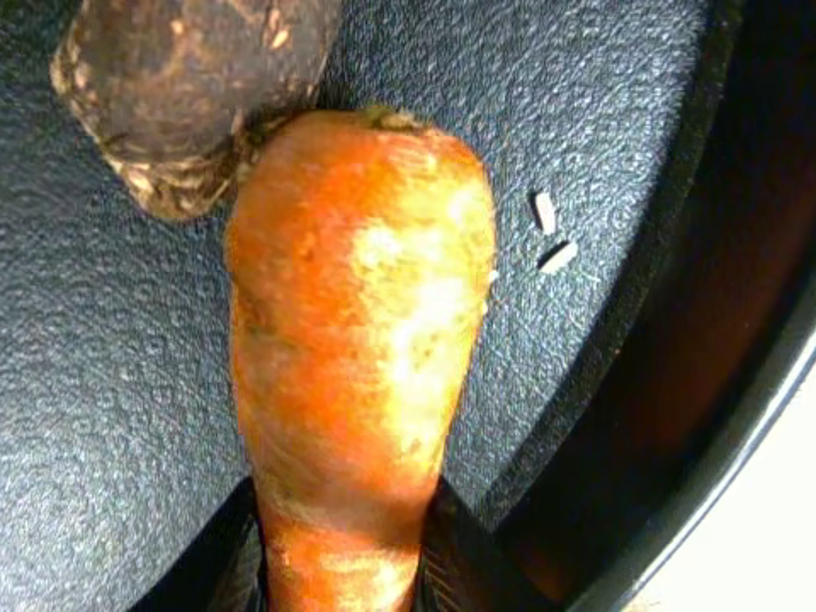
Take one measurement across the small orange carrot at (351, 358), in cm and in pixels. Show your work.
Actual span ≈ 3.1 cm
Endpoints: (232, 358), (471, 358)
Span in pixels = 471 − 232 = 239 px
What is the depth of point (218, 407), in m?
0.097
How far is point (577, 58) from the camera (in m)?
0.080
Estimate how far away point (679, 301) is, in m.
0.091
